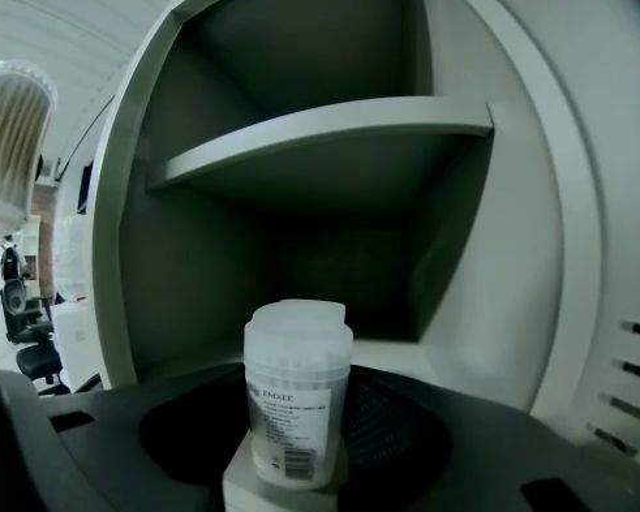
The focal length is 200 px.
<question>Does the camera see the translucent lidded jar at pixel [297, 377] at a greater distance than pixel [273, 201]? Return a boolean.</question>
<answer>False</answer>
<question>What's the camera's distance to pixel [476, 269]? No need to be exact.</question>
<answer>Roughly 13 cm</answer>
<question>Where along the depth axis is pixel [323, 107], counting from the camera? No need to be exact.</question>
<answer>Roughly 11 cm</answer>
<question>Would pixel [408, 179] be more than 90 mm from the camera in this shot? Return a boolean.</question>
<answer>True</answer>
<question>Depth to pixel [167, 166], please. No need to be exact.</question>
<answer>Roughly 14 cm</answer>
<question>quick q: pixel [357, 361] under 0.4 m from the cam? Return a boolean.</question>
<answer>True</answer>
